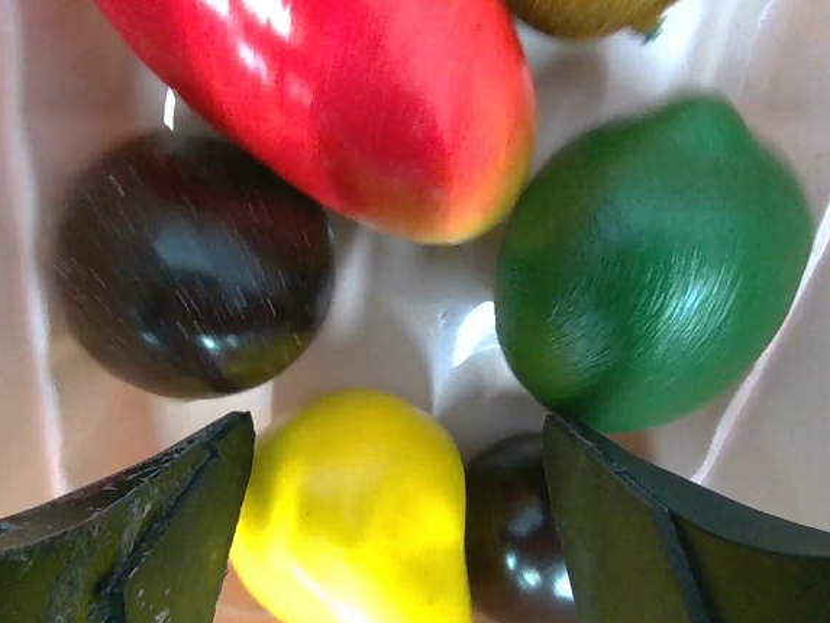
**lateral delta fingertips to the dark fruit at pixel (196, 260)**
left: 0.040 m

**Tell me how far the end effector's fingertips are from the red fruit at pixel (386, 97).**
roughly 0.081 m

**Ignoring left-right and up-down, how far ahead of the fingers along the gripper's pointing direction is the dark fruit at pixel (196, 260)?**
roughly 0.006 m

